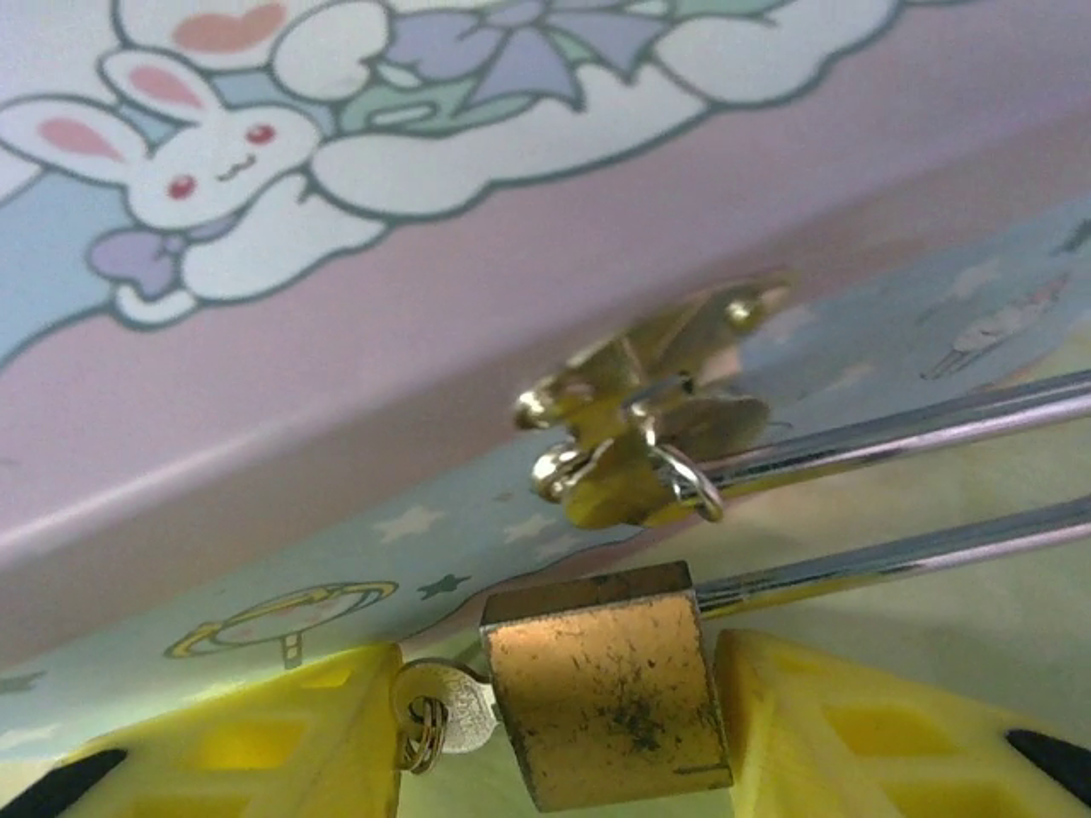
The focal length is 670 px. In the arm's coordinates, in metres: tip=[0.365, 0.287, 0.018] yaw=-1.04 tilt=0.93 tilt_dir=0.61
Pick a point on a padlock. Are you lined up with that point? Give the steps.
Padlock: at (600, 702)
Spot straight below the gripper: (562, 670)
Gap right in the picture ≈ 0.006 m
Gap up in the picture ≈ -0.006 m
Picture right, in the arm's axes = (cos(yaw), sin(yaw)) = (cos(-1.04), sin(-1.04)) = (0.506, -0.862)
Picture up, in the arm's axes = (-sin(yaw), cos(yaw)) = (0.862, 0.506)
Move = gap right × picture right + gap up × picture up = 0.006 × (0.506, -0.862) + (-0.006) × (0.862, 0.506) = (-0.002, -0.008) m
Goal = tip + move = (0.365, 0.287) + (-0.002, -0.008) = (0.363, 0.279) m
Distance to move = √((-0.002)² + (-0.008)²) = 0.008 m
Lined up (within 0.02 m)? 0.008 < 0.02, so yes
